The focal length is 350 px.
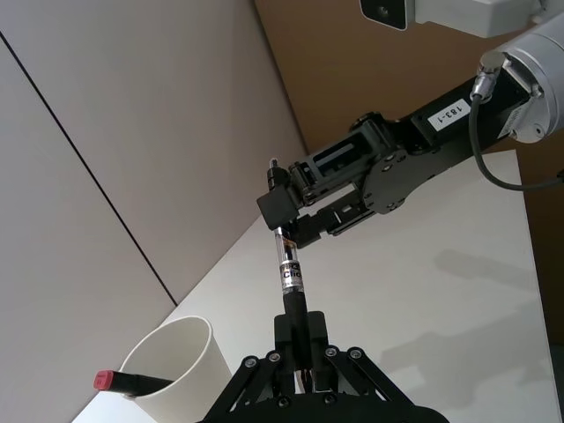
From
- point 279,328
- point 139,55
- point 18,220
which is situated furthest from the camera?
point 139,55

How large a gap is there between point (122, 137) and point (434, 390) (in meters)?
0.527

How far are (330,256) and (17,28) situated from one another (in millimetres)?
524

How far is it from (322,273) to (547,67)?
40.4 centimetres

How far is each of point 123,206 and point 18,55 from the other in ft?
0.758

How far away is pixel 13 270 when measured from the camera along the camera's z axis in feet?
1.331

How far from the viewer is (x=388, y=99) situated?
30.94 inches

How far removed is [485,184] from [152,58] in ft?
2.072

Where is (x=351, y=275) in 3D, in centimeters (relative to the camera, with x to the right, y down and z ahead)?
(9.9, 10.0, 50.5)

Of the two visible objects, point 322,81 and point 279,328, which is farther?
point 322,81

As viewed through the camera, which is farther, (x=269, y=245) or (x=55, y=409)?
(x=269, y=245)

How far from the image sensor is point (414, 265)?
0.484 m

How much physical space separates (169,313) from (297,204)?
488 mm

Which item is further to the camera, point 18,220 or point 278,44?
point 278,44

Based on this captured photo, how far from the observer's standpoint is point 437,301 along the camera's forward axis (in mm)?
411

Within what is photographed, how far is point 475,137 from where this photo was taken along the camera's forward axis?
0.175 metres

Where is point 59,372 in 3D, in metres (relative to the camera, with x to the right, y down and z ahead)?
(-0.283, 0.210, 0.435)

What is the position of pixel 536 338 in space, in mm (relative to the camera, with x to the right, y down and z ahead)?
(245, 128, 332)

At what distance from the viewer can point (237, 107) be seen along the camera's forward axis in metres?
0.773

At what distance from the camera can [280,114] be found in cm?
91.8

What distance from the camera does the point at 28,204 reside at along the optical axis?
0.425m

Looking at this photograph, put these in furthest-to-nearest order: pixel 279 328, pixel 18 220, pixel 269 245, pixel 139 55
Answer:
pixel 269 245, pixel 139 55, pixel 18 220, pixel 279 328

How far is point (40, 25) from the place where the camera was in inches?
17.66
